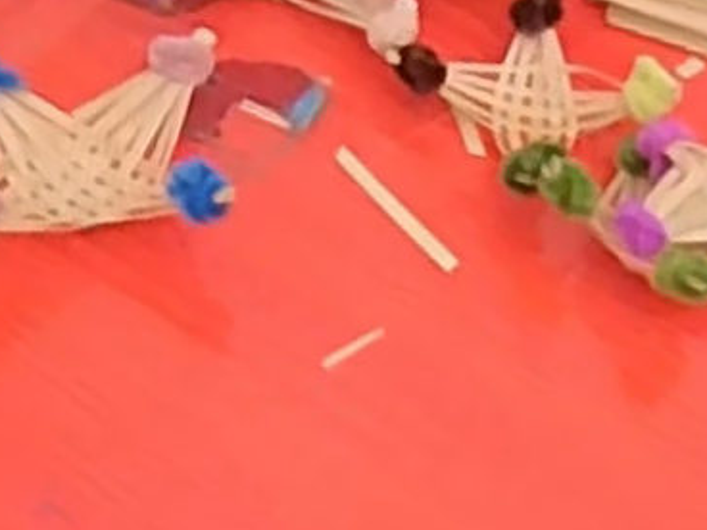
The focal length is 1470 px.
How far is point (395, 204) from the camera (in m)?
0.459
